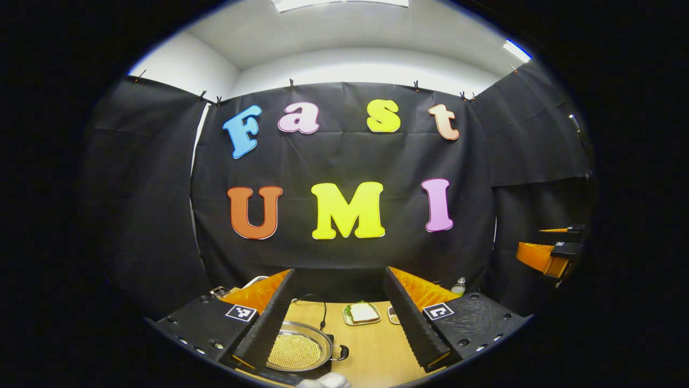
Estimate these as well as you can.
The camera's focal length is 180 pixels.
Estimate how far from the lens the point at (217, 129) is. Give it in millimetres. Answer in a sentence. Along the camera's viewing axis, the point at (217, 129) is 727 mm out.
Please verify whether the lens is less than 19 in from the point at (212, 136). no
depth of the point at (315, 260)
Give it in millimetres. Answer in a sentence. The camera sees the point at (315, 260) at a depth of 758 mm.
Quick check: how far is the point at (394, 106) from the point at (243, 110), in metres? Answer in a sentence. The distance separating the point at (394, 106) and the point at (243, 110) is roughly 0.861 m.
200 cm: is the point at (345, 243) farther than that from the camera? no
